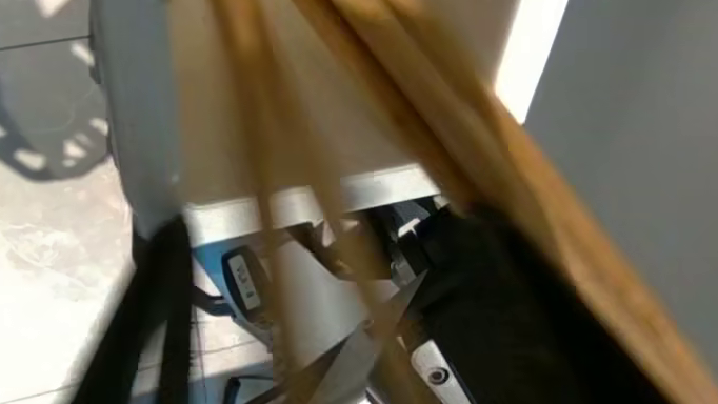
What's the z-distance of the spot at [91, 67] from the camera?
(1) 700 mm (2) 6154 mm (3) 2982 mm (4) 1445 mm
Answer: (1)
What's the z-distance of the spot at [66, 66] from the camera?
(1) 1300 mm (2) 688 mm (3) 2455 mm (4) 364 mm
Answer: (2)
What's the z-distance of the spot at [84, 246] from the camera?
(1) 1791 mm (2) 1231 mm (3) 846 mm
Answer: (3)
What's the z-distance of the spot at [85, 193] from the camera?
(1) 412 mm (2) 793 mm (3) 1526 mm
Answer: (2)
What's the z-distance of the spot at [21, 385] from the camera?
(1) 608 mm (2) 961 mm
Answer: (2)
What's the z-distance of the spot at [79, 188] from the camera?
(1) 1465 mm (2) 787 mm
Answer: (2)
